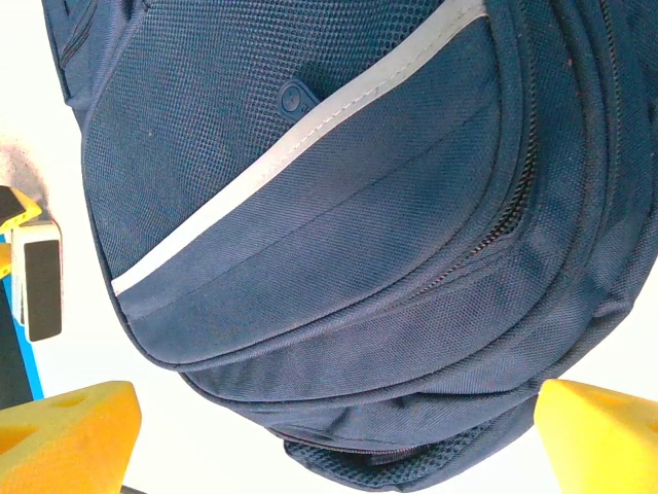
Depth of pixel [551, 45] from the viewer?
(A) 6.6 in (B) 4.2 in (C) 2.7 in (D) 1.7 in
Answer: B
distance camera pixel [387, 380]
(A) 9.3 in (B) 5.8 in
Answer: B
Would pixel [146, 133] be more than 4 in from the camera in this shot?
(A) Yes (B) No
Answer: A
